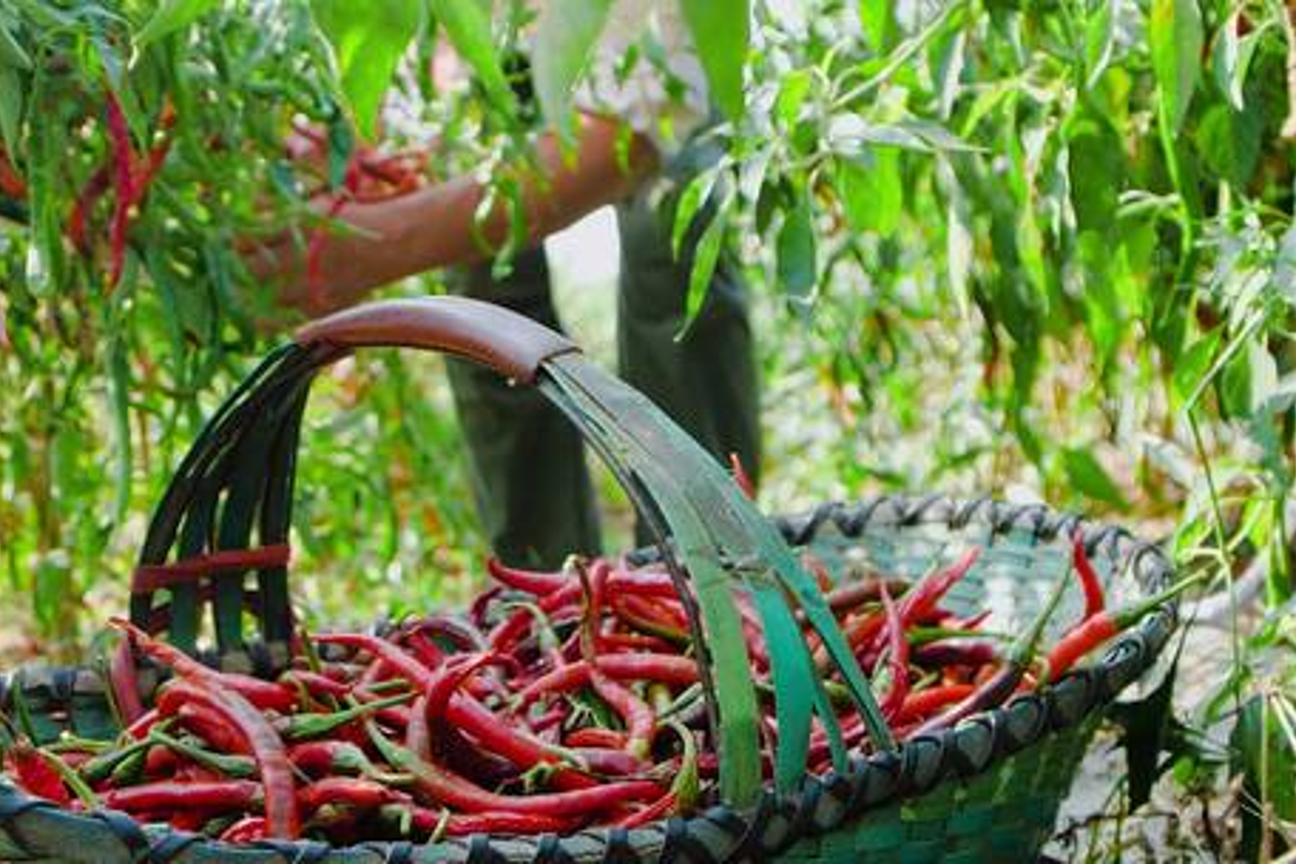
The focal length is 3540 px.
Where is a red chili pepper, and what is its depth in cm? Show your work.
Location: (487, 800)
Opposite edges: (379, 751), (657, 797)
Size in the image = sqrt((657 - 379)^2 + (797 - 751)^2) = 282 px
Actual size: about 12.7 cm
Distance from the camera = focal length * actual size / size in the image = 3540 * 12.7 / 282 = 159.4 cm
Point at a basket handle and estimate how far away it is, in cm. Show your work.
Location: (609, 419)
Opposite edges: (194, 447), (825, 606)
Size in the image = sqrt((825 - 194)^2 + (606 - 447)^2) = 651 px
Actual size: about 29.7 cm
Distance from the camera = focal length * actual size / size in the image = 3540 * 29.7 / 651 = 161.5 cm
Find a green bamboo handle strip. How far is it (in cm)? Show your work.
Location: (703, 586)
Opposite edges: (555, 376), (760, 785)
Size in the image = sqrt((760 - 555)^2 + (785 - 376)^2) = 457 px
Actual size: about 19.5 cm
Distance from the camera = focal length * actual size / size in the image = 3540 * 19.5 / 457 = 151.1 cm
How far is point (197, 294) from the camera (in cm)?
213.1
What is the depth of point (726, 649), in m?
1.508
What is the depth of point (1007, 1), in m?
2.004
